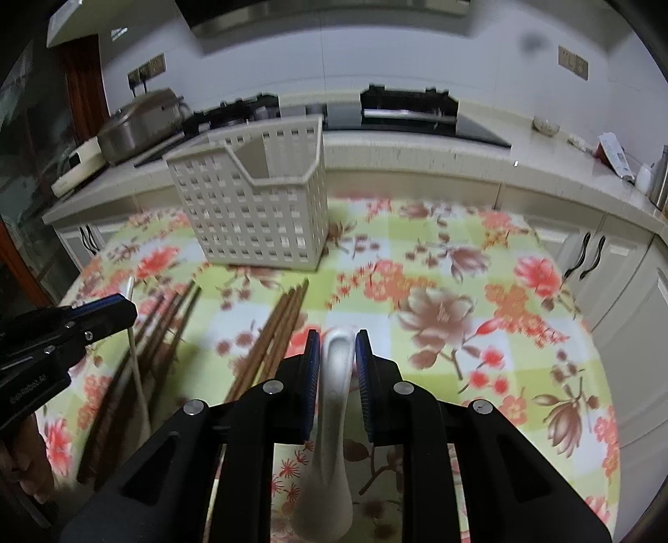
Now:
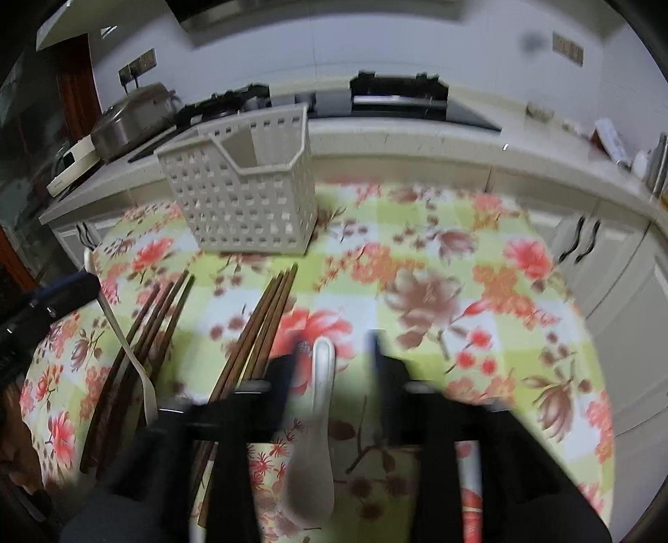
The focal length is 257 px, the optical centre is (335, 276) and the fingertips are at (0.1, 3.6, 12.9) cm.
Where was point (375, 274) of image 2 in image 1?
[388, 292]
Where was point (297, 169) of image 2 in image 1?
[312, 182]
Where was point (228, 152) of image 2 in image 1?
[241, 161]
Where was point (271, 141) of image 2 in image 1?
[284, 152]
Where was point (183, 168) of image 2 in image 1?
[192, 176]
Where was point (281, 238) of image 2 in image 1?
[292, 252]
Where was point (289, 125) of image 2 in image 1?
[303, 136]
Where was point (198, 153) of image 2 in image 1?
[210, 161]
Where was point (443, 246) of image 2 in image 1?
[455, 263]
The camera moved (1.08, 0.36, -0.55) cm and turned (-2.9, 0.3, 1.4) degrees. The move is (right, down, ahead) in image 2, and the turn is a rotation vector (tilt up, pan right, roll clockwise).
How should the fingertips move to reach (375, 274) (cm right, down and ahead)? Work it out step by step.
In image 1: (388, 292)
Lens distortion: small
Without the rotation = (388, 292) rotated by (2.9, -0.3, -1.4) degrees = (387, 278)
Shift in x = 387 - 375 = 12 px
Pixels from centre = 387 - 335 = 52 px
Depth = (focal length * move right - pixels from centre * move ahead) / shift = (257 * 1.08 - 52 * (-0.55)) / 12 = (277.56 - (-28.6)) / 12 = 306.16 / 12 = 25.5 cm
Right of the camera = (x - centre x) * depth / focal length = (375 - 335) * 25.5 / 257 = 4.0 cm
Down from the camera = (y - centre y) * depth / focal length = (274 - 276) * 25.5 / 257 = -0.2 cm
From the fingertips = (right, down, depth) - fingertips = (4.0, -0.2, 25.5) - (0.1, 3.6, 12.9) = (3.9, -3.8, 12.6) cm
Is that point where the fingertips would close? no
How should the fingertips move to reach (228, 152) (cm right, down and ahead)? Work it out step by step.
In image 1: (241, 161)
Lens distortion: too large to triangulate
Depth by eye ≈ 21.2 cm
Right of the camera ≈ -10.3 cm
Down from the camera ≈ -11.9 cm
From the fingertips = (right, down, depth) - fingertips = (-10.3, -11.9, 21.2) - (0.1, 3.6, 12.9) = (-10.4, -15.5, 8.3) cm
Is that point where the fingertips would close? no
